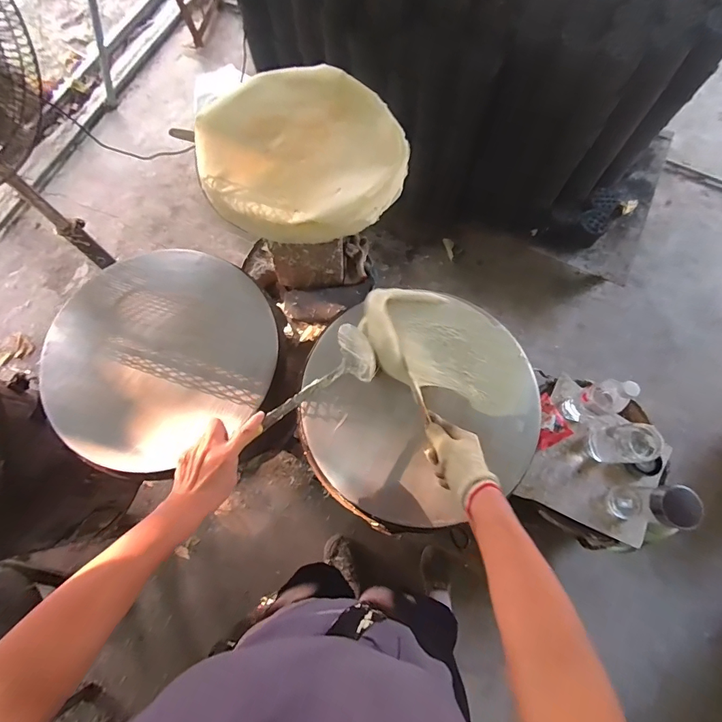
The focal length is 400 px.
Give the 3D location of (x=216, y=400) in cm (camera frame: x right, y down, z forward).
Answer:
(-24.3, 6.6, 66.9)

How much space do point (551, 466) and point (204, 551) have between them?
115.6 centimetres

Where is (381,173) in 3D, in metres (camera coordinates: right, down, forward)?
(0.039, -0.351, 0.744)

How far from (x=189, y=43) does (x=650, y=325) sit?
2575mm

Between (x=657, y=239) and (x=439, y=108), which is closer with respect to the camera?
(x=439, y=108)

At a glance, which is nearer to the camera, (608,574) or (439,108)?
(439,108)

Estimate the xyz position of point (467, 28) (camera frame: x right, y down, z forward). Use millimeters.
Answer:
(274, -853, 1021)

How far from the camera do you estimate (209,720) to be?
0.846 ft

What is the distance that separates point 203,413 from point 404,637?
1.455 feet

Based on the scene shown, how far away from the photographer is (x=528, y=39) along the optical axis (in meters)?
1.018

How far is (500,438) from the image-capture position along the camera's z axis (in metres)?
0.652

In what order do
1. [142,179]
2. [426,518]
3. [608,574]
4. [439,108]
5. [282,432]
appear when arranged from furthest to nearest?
[142,179] → [608,574] → [439,108] → [282,432] → [426,518]

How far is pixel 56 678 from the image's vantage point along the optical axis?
1.172ft

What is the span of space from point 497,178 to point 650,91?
44.8 cm

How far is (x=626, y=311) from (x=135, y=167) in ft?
7.120

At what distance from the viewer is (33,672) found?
344mm

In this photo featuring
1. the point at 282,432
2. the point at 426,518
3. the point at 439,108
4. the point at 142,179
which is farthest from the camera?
the point at 142,179

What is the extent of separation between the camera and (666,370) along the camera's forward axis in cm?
154.9

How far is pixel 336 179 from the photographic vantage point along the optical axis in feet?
2.436

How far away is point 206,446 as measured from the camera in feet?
1.667

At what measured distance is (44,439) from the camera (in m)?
0.808

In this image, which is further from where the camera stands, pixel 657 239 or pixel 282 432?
pixel 657 239

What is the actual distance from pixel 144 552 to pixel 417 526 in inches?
14.77
